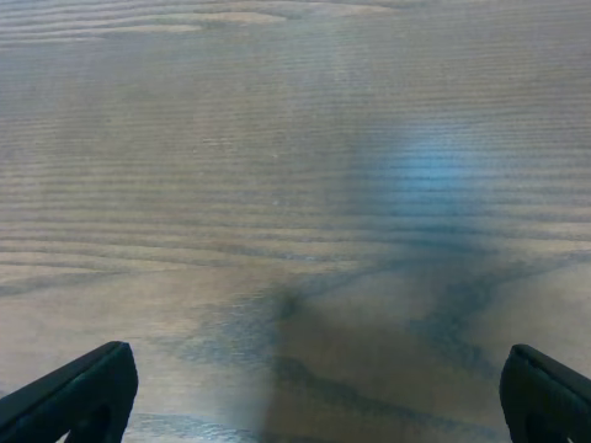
Prompt: Depth estimate for pixel (543,389), please. A rough figure will do. Tell me briefly.
Response: 8 centimeters from the camera.

Prompt: Give me the range from the camera to pixel (518,357). A rough figure will do. Tell me briefly.
Response: It's 9 centimeters away.

Prompt: How far away from the viewer does pixel (57,36) sit? A rough figure will do. Tell me briefly.
Response: I'd estimate 31 centimeters.

Prompt: Report the depth value at pixel (44,224). A rough figure will do. Tell me briefly.
Response: Pixel (44,224) sits about 23 centimeters away.

